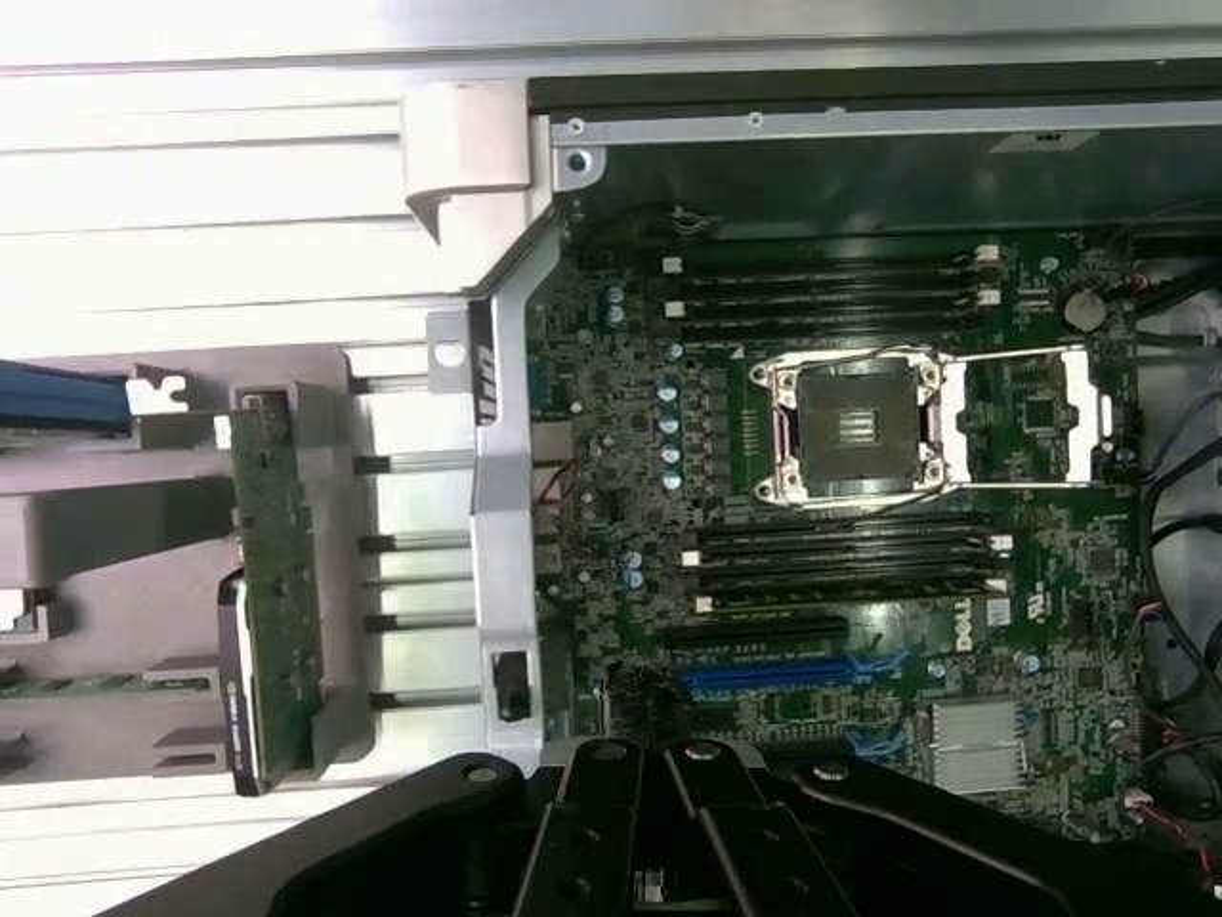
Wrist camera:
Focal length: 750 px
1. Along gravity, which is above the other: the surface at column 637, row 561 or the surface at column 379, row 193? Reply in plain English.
The surface at column 637, row 561 is higher.
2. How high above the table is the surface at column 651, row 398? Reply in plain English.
Its height is 1.7 centimeters.
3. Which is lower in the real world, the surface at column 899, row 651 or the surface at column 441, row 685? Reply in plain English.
It's the surface at column 441, row 685.
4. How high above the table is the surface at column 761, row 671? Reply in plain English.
It's 1.8 centimeters up.
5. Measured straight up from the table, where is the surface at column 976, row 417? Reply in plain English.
Its height is 1.6 centimeters.
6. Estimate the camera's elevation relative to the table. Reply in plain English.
The camera is at 37.5 centimeters.
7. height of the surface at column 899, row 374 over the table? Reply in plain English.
Its height is 1.7 centimeters.
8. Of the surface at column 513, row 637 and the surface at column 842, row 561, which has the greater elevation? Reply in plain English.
It's the surface at column 513, row 637.
